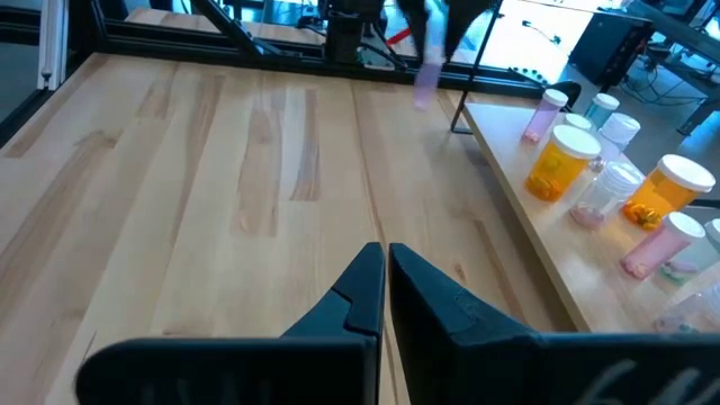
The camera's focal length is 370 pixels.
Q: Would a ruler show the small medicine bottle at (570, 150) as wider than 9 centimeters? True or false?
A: false
